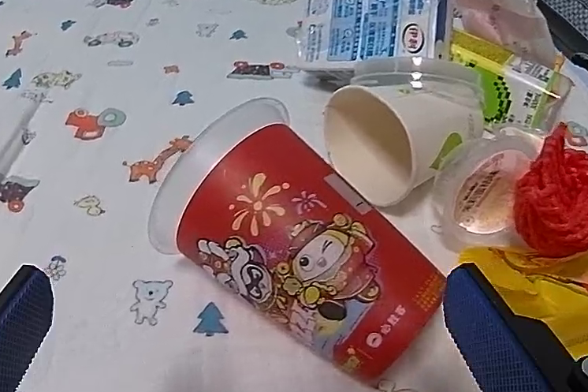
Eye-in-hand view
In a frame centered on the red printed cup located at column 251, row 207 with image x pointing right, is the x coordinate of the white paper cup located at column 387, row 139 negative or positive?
positive
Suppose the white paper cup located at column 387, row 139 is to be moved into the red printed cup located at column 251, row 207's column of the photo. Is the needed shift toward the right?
no
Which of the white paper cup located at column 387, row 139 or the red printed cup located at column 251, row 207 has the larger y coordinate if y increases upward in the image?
the white paper cup
